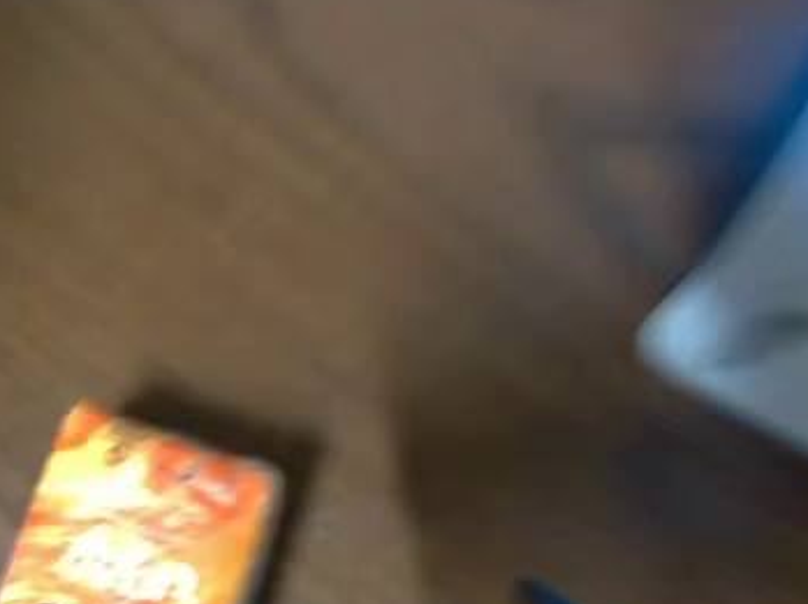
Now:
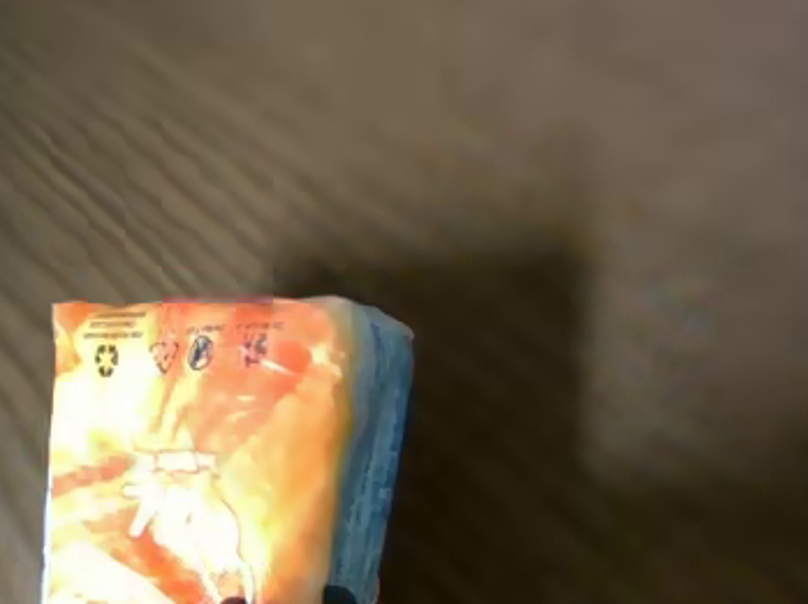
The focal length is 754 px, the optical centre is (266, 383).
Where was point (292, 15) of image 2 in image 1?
[92, 207]
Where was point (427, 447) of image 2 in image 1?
hidden
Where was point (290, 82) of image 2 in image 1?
[91, 254]
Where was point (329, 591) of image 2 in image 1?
on the gripper
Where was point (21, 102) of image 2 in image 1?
out of view
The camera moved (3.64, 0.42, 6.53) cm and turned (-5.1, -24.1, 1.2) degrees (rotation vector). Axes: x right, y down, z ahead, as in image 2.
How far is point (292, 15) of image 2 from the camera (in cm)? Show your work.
In image 1: (92, 207)
Lens distortion: small
Corrected for the turn = (92, 207) rotated by (5.1, 24.1, -1.2) degrees = (409, 136)
Parallax in y = 136 - 15 = 121 px
Pixels from centre = 136 - 383 = -247 px
Depth = (focal length * move down - pixels from centre * move ahead) / parallax = (754 * 0.42 - (-247) * 6.53) / 121 = (316.68 - (-1612.91)) / 121 = 1929.59 / 121 = 15.9 cm
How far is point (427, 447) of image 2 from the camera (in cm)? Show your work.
In image 1: hidden, so can't triangulate
Depth by eye ≈ 12.8 cm
